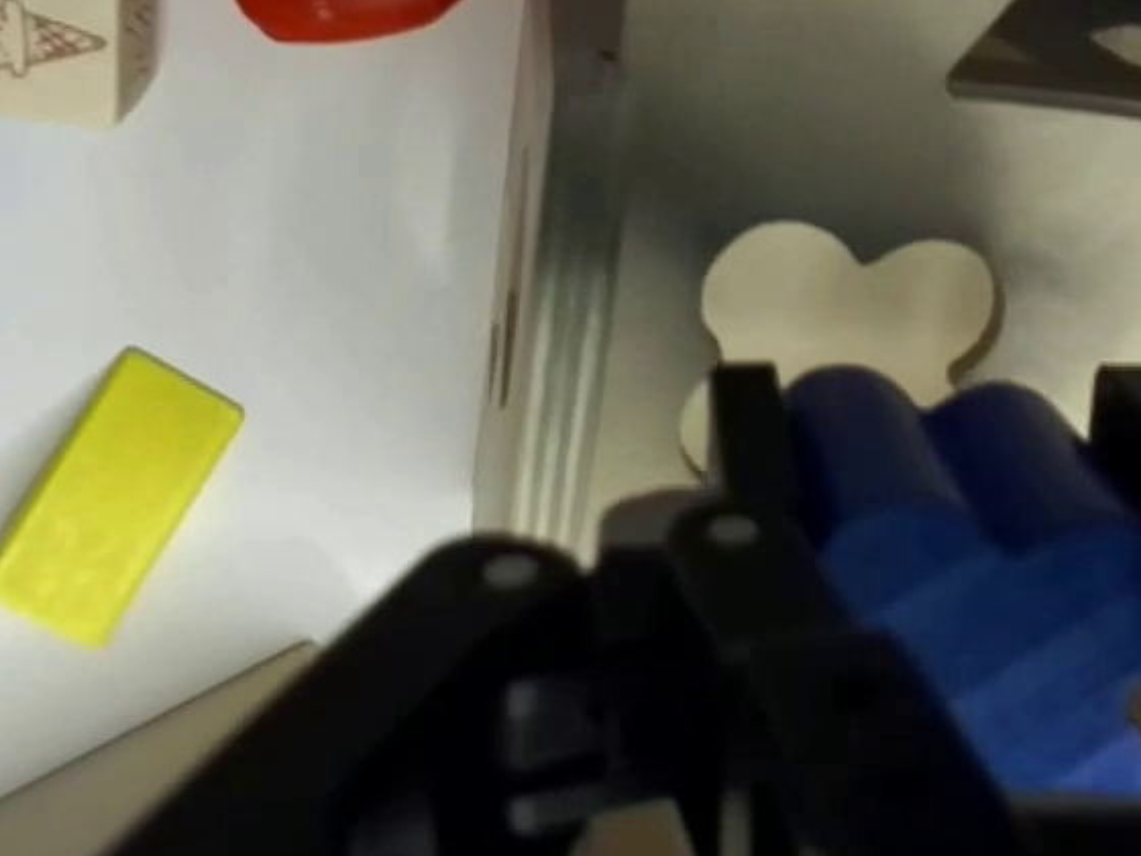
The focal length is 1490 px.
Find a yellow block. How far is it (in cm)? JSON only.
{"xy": [94, 522], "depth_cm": 31.4}
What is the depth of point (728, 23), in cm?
16.3
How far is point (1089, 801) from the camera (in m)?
0.097
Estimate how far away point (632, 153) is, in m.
0.168
